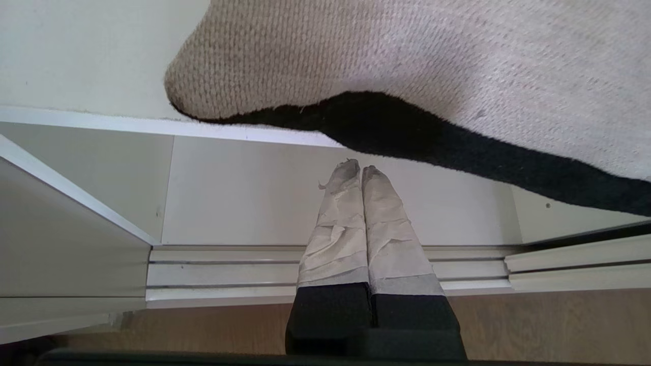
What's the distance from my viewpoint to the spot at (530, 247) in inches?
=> Approx. 28.8 inches
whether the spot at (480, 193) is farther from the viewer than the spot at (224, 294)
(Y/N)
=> Y
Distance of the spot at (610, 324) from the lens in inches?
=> Approx. 34.3 inches
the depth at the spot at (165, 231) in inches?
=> Approx. 22.8 inches
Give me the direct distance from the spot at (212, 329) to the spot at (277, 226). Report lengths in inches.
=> Approx. 9.2 inches
